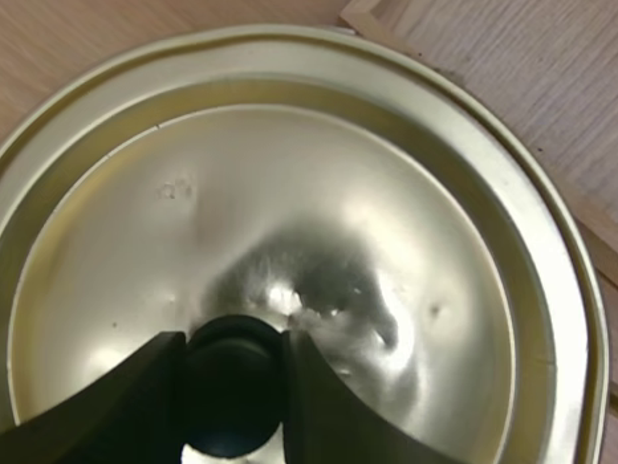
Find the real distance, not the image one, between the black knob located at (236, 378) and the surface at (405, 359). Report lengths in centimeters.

Approximately 4.5cm.

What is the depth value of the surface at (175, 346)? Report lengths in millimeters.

119mm or so.

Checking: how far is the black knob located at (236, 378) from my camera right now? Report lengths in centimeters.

11.3cm or so.

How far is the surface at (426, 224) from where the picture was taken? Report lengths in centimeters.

About 13.4cm from the camera.

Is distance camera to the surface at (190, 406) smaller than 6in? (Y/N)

Y

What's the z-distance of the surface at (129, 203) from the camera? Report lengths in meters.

Roughly 0.137m.

